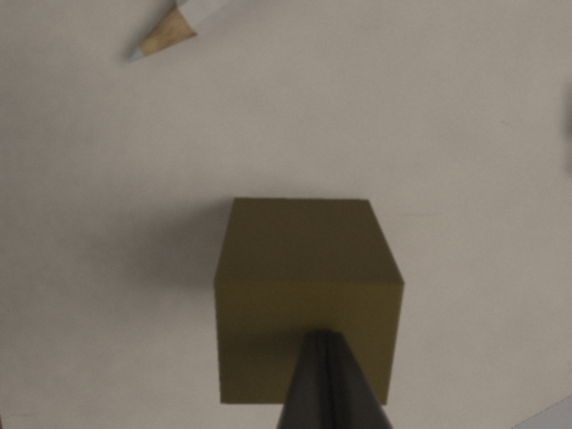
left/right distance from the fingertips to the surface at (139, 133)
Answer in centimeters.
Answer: 5.3 cm to the left to line up with the surface at (139, 133).
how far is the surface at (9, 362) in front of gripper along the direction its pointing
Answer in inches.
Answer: Approx. 2.0 in.
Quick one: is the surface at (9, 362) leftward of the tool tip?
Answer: Yes
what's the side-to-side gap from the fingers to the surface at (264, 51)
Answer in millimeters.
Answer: Looks like 15 mm to the left.
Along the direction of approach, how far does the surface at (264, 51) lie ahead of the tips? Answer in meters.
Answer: About 0.049 m, forward only.
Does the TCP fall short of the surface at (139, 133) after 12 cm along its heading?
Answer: No
